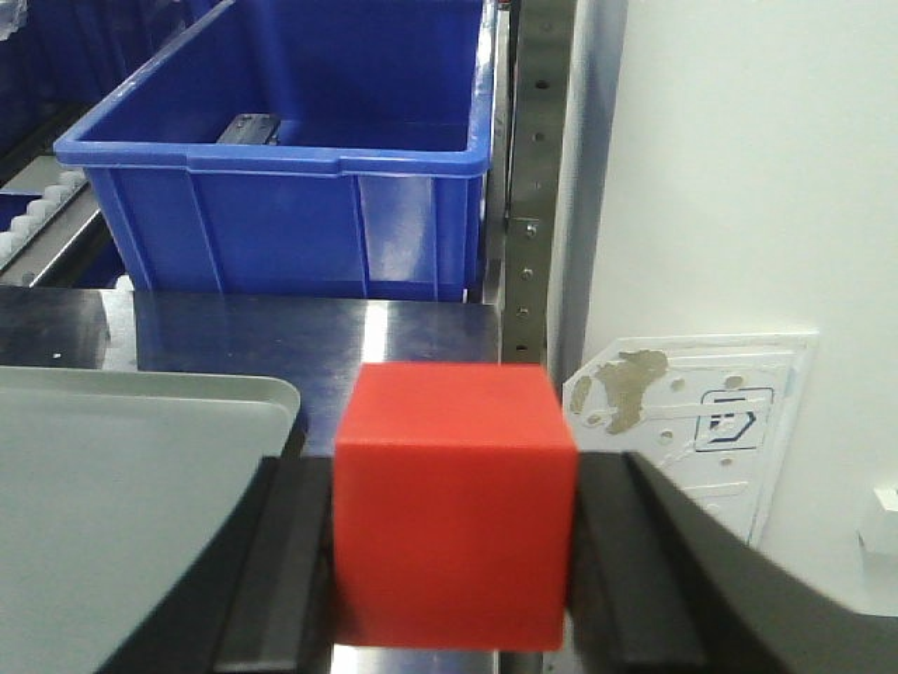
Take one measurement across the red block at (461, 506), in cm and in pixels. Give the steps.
Physical size ~ 3.4 cm
Edges: (335, 503), (572, 509)
Apparent size = sqrt((572 - 335)**2 + (509 - 503)**2) = 237 px
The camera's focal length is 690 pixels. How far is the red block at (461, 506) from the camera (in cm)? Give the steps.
Depth = focal length * physical size / apparent size = 690 * 3.4 / 237 = 9.9 cm
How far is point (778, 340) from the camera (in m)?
0.850
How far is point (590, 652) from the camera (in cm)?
9.1
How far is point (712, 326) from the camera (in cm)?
85.6
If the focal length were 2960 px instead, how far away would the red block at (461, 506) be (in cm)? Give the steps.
Depth = focal length * physical size / apparent size = 2960 * 3.4 / 237 = 42.5 cm
